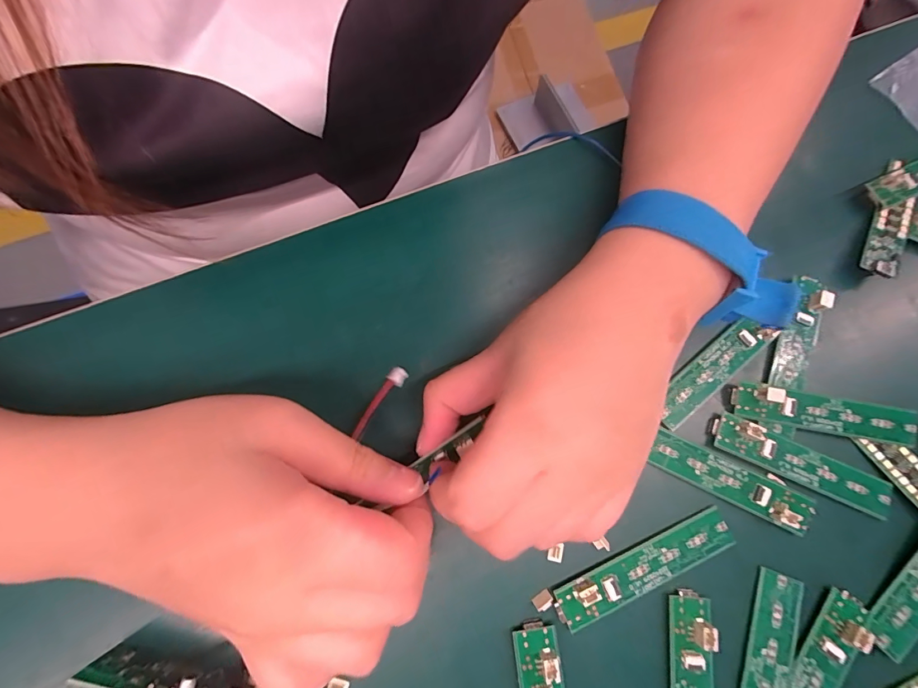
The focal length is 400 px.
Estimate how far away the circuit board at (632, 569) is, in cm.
17.1
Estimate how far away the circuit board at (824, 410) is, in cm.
18.5
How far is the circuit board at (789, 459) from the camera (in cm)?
18.2
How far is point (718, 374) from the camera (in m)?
0.190
